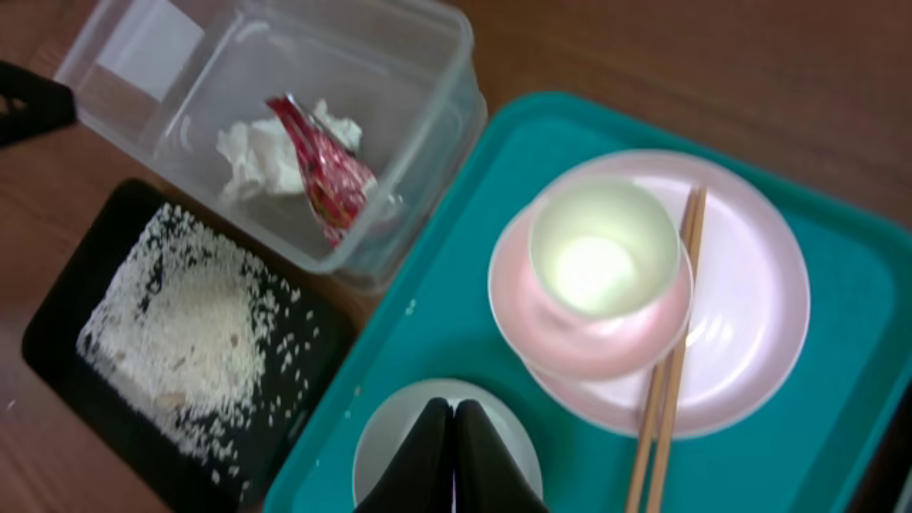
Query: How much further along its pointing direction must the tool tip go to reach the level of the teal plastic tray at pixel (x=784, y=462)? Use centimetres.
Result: About 12.9 centimetres
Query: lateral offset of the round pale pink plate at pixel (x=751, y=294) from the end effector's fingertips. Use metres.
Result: 0.184 metres right
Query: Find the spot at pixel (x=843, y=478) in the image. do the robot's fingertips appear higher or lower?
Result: Higher
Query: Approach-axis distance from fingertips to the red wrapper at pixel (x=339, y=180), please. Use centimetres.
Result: About 28.7 centimetres
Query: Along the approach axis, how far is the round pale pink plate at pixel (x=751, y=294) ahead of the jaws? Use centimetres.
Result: About 17.7 centimetres
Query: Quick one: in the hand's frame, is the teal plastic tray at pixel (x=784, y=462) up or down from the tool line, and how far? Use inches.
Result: 6.2 inches down
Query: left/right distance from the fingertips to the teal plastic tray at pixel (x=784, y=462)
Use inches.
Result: 7.9 inches right
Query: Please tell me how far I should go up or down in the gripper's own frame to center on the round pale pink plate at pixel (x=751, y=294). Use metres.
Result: 0.069 metres down
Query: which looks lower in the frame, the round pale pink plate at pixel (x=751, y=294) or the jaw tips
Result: The jaw tips
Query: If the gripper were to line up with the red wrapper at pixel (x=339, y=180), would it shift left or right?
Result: Left
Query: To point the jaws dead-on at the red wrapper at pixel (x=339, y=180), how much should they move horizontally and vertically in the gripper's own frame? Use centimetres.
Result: 9.1 centimetres left, then 2.8 centimetres down
